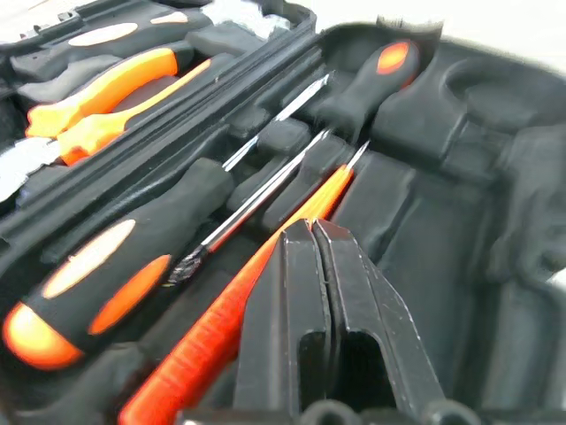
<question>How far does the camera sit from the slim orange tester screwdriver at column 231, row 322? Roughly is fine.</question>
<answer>93 millimetres</answer>
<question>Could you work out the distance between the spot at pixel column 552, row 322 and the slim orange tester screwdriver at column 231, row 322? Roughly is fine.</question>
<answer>82 millimetres</answer>
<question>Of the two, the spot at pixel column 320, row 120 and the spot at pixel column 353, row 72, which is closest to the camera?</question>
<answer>the spot at pixel column 320, row 120</answer>
